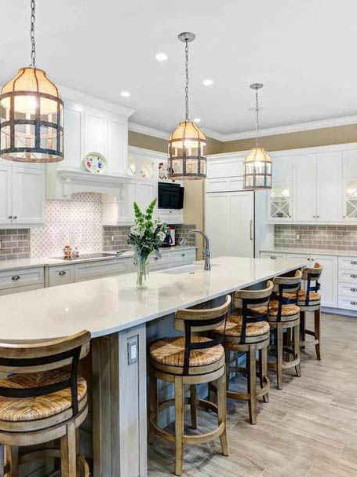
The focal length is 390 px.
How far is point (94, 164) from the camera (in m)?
5.211
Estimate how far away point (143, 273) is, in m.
2.887
